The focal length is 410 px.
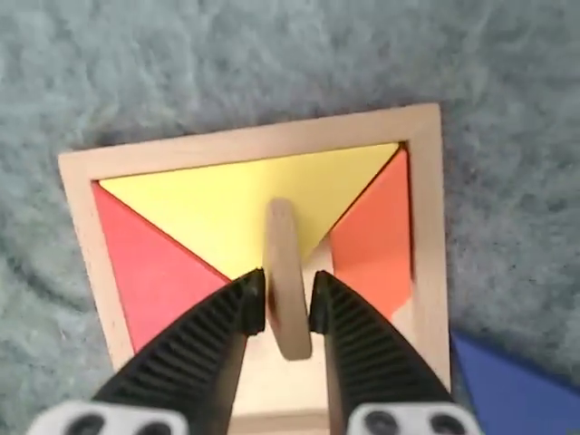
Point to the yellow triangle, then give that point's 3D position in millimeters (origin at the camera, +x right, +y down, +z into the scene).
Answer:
(226, 205), at (-19, -2, 134)

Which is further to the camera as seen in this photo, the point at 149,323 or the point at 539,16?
the point at 149,323

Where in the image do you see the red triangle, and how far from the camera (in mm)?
(149,268), 142 mm

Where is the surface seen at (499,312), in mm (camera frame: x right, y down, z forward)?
(76, 35, 147)

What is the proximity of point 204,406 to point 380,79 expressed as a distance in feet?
0.341

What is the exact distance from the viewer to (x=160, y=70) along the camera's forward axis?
134 mm

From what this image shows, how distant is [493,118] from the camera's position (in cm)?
13.0

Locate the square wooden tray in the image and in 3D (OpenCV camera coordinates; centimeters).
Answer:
(253,141), at (-1.0, -2.2, 13.0)

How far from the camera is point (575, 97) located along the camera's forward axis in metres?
0.126

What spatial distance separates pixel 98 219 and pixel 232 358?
7.4 cm

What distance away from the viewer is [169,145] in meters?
0.132

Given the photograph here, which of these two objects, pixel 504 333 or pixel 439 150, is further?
pixel 504 333

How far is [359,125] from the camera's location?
0.414 feet

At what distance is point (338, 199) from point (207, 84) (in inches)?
2.24

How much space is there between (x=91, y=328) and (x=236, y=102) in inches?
4.14

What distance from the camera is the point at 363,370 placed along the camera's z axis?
0.087 m

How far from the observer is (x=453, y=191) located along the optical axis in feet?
0.451

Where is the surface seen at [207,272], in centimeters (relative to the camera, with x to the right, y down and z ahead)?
(-2.7, 2.0, 14.0)

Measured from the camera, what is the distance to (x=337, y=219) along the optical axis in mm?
132
